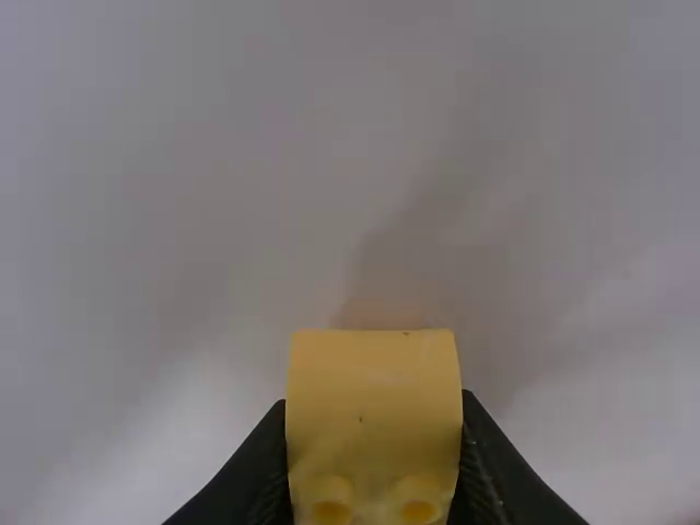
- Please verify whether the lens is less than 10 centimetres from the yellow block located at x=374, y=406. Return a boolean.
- true
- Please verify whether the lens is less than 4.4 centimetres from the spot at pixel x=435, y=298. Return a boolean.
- false
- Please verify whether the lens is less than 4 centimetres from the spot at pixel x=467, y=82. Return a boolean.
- false
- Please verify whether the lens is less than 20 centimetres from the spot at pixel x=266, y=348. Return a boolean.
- true
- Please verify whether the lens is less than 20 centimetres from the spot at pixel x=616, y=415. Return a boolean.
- true
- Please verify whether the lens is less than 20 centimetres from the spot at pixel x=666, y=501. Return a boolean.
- true
